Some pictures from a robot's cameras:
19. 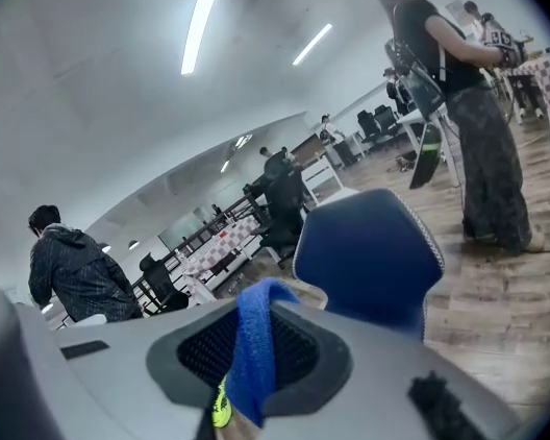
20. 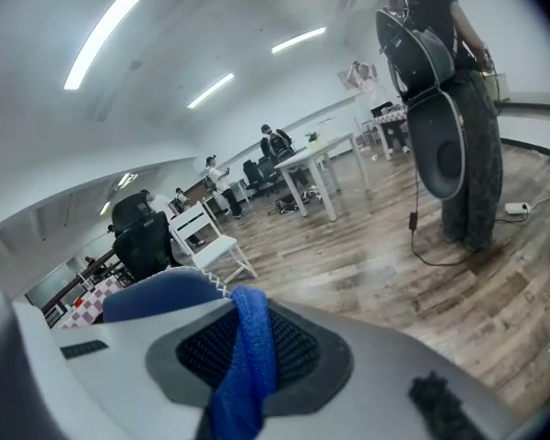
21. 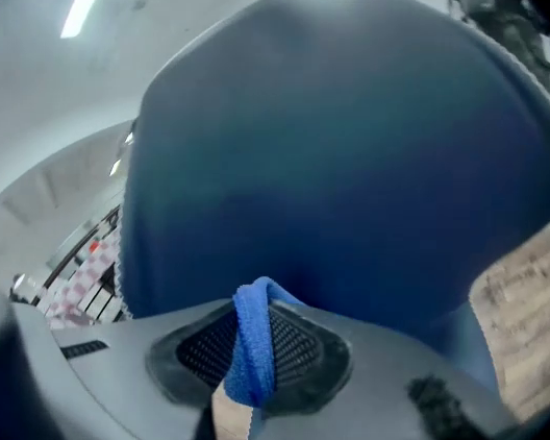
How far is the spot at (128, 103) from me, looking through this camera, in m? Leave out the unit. 1.75
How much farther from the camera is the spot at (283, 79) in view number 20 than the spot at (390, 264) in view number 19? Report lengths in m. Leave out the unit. 3.06
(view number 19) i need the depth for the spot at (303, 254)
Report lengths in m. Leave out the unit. 0.55
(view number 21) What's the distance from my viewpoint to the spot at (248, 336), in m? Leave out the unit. 0.09
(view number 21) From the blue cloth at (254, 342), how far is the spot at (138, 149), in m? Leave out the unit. 0.19
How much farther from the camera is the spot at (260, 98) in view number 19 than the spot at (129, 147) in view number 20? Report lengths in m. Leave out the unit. 1.29
